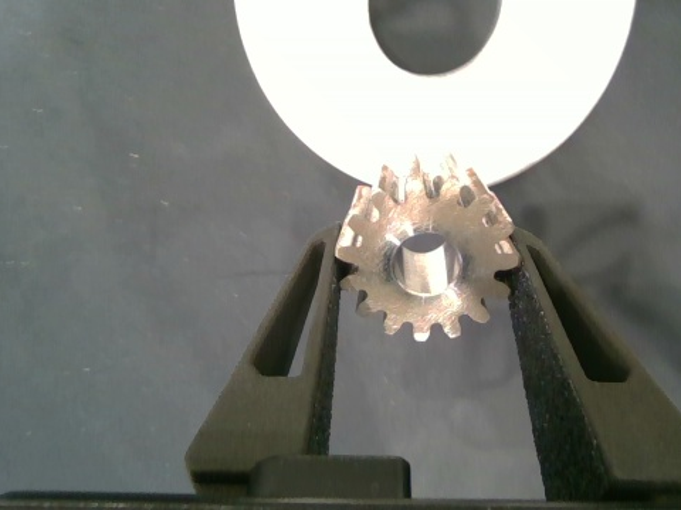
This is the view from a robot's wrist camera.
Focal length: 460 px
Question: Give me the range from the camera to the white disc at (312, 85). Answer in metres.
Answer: I'd say 0.172 m.

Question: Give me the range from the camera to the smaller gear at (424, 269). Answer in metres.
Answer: I'd say 0.115 m.

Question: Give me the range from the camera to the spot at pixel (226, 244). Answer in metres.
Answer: I'd say 0.203 m.

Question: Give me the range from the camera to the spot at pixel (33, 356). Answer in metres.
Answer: I'd say 0.232 m.

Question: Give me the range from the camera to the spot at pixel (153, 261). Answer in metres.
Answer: I'd say 0.209 m.

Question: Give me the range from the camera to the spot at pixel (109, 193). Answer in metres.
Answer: I'd say 0.198 m.

